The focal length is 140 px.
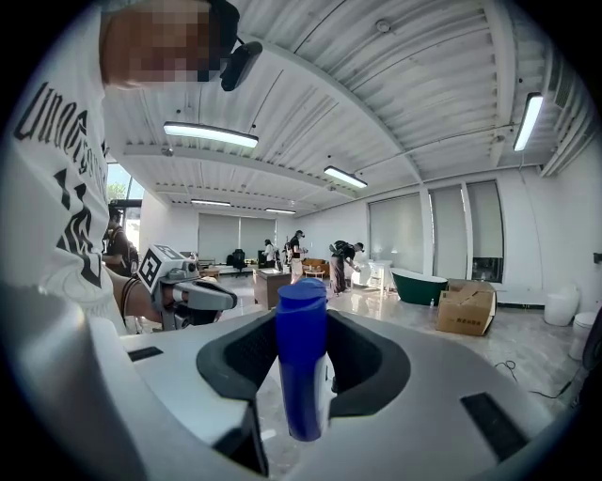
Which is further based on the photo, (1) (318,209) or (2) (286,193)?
(1) (318,209)

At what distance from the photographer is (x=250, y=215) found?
5.031 metres

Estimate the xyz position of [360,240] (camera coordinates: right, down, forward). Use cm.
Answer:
(183.9, -7.2, 435.5)

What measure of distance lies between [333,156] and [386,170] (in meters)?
1.363

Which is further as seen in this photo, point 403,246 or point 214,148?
point 403,246

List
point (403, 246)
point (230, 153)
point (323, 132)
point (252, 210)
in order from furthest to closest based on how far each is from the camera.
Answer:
point (252, 210), point (403, 246), point (230, 153), point (323, 132)

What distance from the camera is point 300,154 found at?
2.400m

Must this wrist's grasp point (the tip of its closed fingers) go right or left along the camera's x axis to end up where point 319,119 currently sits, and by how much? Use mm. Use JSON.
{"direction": "right", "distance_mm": 227}

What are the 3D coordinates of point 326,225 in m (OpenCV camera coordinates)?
(0.923, -0.636, 5.451)

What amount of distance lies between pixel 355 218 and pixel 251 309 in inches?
156.30

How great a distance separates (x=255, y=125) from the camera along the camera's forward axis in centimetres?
161.7

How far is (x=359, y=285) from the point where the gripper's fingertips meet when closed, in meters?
4.614

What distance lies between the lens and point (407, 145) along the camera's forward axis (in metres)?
1.839

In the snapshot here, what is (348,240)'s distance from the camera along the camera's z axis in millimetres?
4716

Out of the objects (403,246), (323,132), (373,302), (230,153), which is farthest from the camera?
(403,246)

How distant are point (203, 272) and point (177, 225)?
2.005m

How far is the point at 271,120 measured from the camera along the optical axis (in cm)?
157.9

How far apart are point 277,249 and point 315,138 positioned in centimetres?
342.7

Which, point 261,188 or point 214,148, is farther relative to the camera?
point 261,188

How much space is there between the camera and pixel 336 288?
3.624m

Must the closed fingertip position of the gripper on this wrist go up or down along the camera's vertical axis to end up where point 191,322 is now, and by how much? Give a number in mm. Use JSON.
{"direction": "down", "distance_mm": 104}

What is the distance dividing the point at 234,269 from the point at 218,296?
228.09 inches

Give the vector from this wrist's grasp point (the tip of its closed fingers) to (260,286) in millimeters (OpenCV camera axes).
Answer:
(-820, 791, 2502)

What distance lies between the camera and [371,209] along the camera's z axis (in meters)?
4.176

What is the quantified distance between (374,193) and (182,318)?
4485 mm

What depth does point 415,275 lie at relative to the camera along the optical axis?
2.671m

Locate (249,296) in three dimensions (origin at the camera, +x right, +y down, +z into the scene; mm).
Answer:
(-1327, 1349, 3294)
